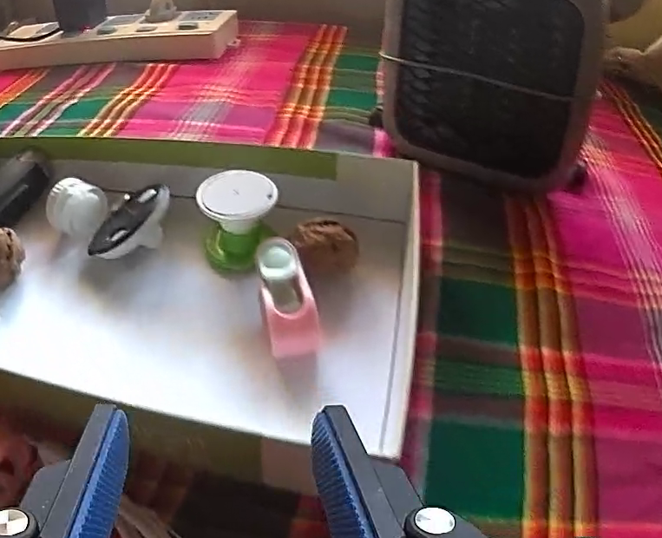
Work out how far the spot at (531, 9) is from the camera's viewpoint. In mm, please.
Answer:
223 mm.
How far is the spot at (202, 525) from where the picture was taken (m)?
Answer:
0.151 m.
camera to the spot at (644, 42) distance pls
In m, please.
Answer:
0.419 m.
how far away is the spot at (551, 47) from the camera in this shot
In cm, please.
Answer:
22.8 cm.
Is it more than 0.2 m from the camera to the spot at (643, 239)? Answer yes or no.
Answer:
Yes.
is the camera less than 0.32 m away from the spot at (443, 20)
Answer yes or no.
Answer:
Yes.
